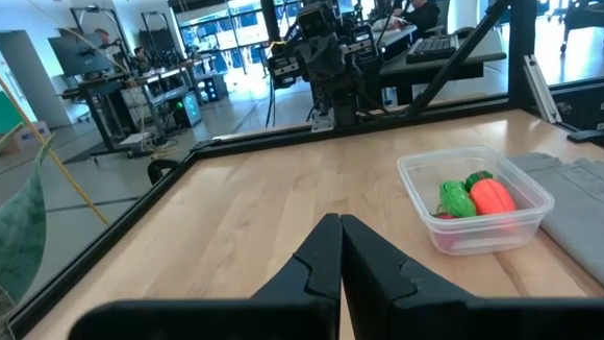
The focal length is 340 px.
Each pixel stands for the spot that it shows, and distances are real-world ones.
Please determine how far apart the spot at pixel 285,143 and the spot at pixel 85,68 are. 394.3 cm
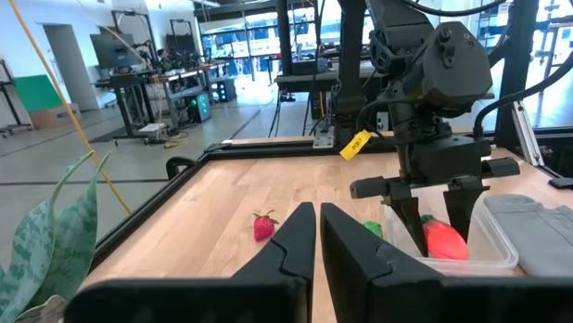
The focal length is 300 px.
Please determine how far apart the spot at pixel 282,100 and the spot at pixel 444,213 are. 99.5 cm
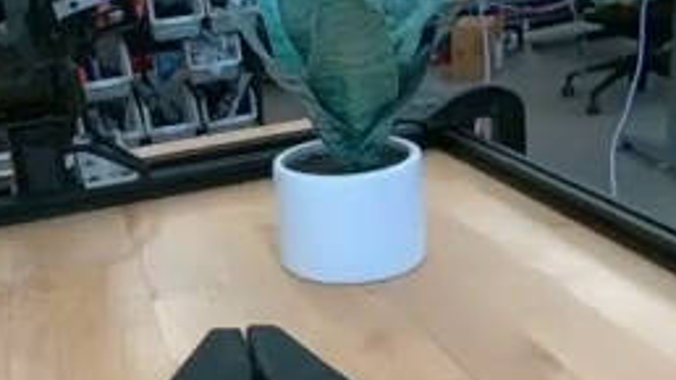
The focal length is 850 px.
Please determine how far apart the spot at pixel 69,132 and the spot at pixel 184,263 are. 19.9 cm
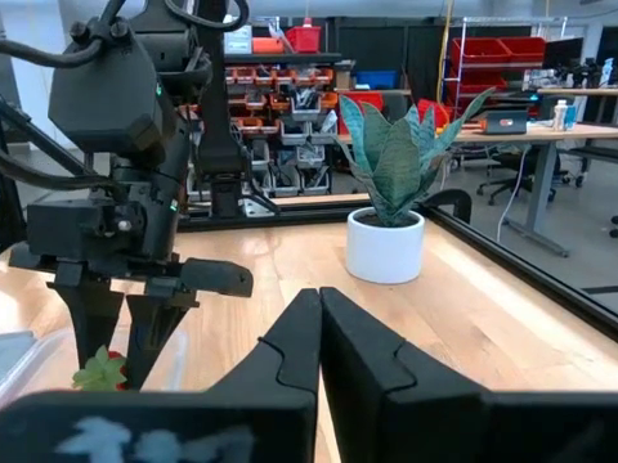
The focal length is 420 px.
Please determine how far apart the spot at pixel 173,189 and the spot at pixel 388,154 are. 25.0 cm
